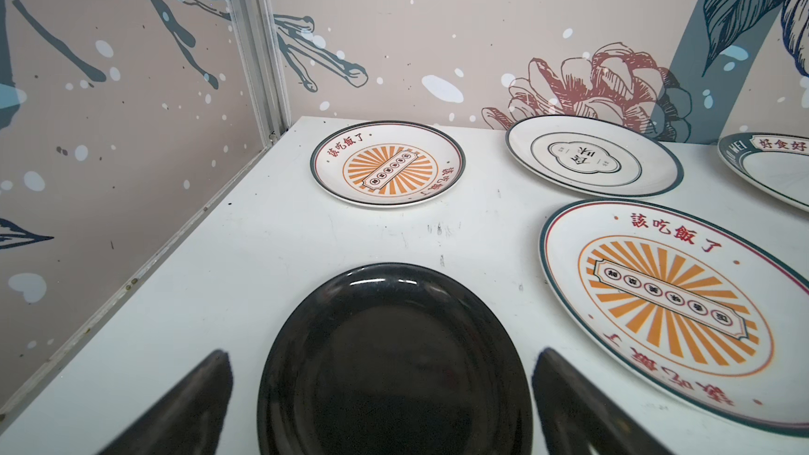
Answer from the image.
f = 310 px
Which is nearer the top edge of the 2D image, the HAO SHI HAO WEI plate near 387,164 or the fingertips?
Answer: the HAO SHI HAO WEI plate near 387,164
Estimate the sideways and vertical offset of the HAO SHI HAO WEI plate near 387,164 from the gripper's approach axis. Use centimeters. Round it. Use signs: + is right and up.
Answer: 1, -6
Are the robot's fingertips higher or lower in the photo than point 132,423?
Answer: higher
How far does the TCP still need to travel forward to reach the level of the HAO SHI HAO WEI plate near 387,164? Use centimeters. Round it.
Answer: 29
